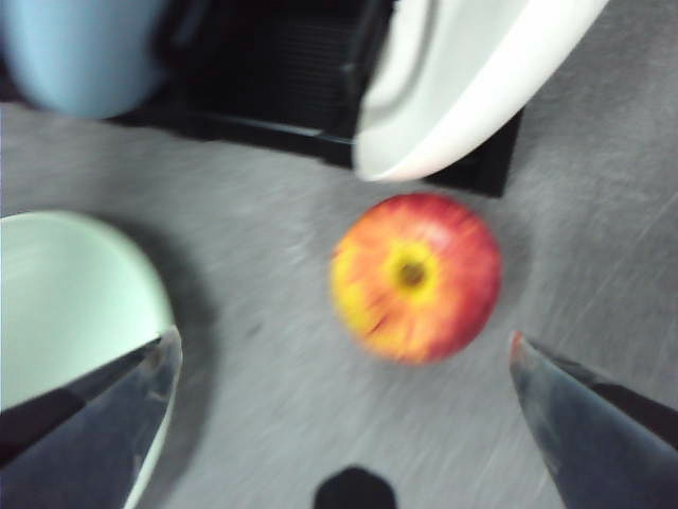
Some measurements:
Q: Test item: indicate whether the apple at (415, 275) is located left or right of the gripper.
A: right
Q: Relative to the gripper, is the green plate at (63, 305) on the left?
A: yes
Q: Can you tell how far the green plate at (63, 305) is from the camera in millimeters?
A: 277mm
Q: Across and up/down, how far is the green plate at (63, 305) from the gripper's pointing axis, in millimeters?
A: 164mm left and 56mm down
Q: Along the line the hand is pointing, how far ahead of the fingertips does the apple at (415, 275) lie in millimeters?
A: 52mm
